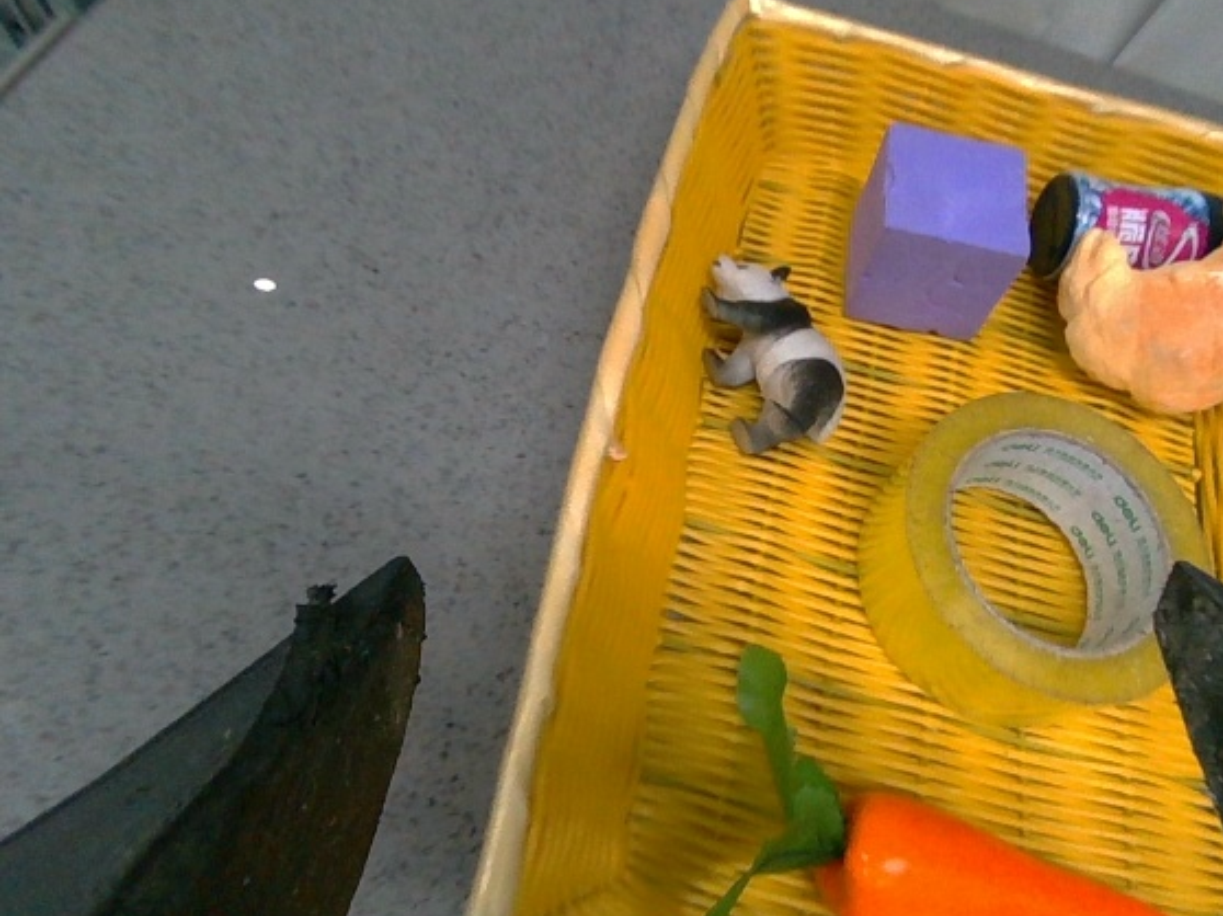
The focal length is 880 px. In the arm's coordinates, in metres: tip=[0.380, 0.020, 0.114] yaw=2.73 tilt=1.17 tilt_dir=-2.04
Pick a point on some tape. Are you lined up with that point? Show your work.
Tape: at (1055, 454)
Spot straight below the gripper: (626, 880)
Offset right in the picture ≈ 0.144 m
Offset up in the picture ≈ 0.139 m
Picture right, in the arm's axes = (cos(yaw), sin(yaw)) = (cos(2.73), sin(2.73)) = (-0.916, 0.400)
Picture up, in the arm's axes = (-sin(yaw), cos(yaw)) = (-0.400, -0.916)
Move = offset right × picture right + offset up × picture up = 0.144 × (-0.916, 0.400) + 0.139 × (-0.400, -0.916) = (-0.188, -0.070) m
New position = tip + move = (0.380, 0.020) + (-0.188, -0.070) = (0.192, -0.050) m
Length of the move = √((-0.188)² + (-0.070)²) = 0.201 m
Lined up (within 0.02 m)? 0.201 ≥ 0.02, so no
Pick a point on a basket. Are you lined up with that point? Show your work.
Basket: at (698, 551)
Spot straight below the gripper: (626, 880)
Offset right in the picture ≈ 0.019 m
Offset up in the picture ≈ 0.109 m
Picture right, in the arm's axes = (cos(yaw), sin(yaw)) = (cos(2.73), sin(2.73)) = (-0.916, 0.400)
Picture up, in the arm's axes = (-sin(yaw), cos(yaw)) = (-0.400, -0.916)
Move = offset right × picture right + offset up × picture up = 0.019 × (-0.916, 0.400) + 0.109 × (-0.400, -0.916) = (-0.061, -0.092) m
New position = tip + move = (0.380, 0.020) + (-0.061, -0.092) = (0.319, -0.072) m
Length of the move = √((-0.061)² + (-0.092)²) = 0.110 m
Lined up (within 0.02 m)? 0.110 ≥ 0.02, so no
